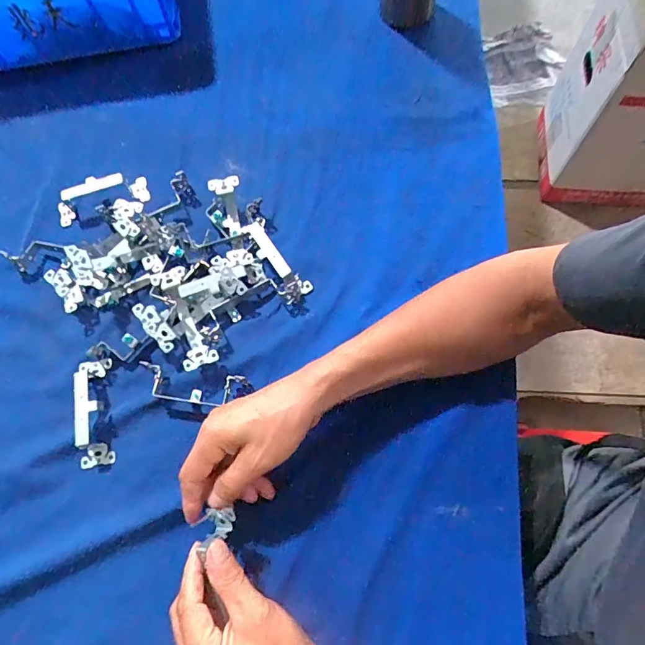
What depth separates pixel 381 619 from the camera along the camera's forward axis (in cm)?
36.7

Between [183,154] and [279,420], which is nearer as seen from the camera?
[279,420]

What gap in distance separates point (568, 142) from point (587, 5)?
1.414 m

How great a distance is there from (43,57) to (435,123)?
50.7 cm

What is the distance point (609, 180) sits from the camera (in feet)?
3.465

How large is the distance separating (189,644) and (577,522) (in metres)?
0.364

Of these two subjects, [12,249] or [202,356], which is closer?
[202,356]

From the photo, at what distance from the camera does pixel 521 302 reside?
36.9 cm

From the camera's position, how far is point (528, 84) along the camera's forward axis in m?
1.520

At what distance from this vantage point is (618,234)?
317 mm

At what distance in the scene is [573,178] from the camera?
1.069 meters

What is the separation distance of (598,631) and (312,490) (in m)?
0.248

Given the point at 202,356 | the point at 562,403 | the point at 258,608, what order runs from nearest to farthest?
the point at 258,608
the point at 202,356
the point at 562,403

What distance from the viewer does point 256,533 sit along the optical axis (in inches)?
15.02

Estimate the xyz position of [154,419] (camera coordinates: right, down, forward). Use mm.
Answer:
(-167, 96, 432)

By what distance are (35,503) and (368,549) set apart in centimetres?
31.4

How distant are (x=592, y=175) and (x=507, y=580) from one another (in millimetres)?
1016

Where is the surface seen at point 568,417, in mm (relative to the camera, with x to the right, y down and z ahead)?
(571, 221, 1012)

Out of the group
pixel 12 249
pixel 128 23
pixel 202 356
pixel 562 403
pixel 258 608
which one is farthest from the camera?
pixel 562 403

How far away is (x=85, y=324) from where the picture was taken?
0.461 meters

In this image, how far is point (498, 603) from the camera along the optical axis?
36.6cm

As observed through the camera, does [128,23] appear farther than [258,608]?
Yes

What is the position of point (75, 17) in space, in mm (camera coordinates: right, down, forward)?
(-297, -367, 525)
